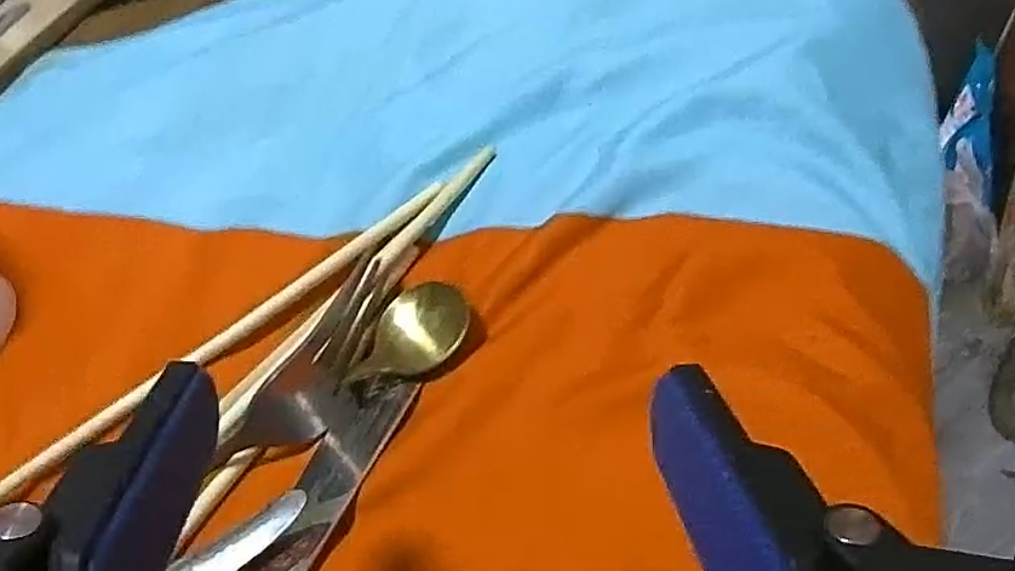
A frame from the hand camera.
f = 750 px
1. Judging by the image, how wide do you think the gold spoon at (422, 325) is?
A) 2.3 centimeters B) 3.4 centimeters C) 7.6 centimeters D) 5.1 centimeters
A
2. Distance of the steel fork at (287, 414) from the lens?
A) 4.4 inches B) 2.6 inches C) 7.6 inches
C
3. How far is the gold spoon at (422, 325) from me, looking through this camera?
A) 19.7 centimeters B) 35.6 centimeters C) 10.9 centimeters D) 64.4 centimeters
A
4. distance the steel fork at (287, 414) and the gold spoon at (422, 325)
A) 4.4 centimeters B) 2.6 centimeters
A
